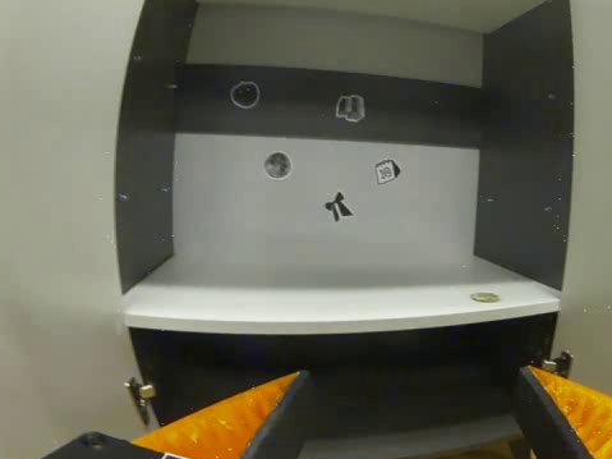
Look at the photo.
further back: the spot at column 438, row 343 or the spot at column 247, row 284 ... spot at column 438, row 343
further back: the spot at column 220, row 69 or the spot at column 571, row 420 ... spot at column 220, row 69
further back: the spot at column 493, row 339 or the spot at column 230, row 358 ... spot at column 230, row 358
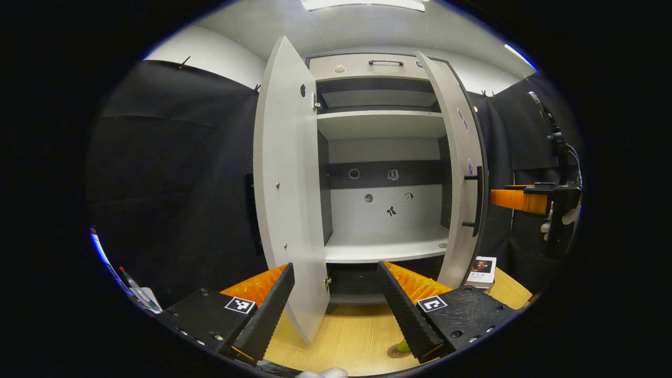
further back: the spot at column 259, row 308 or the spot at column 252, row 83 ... spot at column 252, row 83
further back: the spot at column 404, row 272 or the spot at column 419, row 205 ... spot at column 419, row 205
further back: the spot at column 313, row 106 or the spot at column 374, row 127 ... spot at column 374, row 127
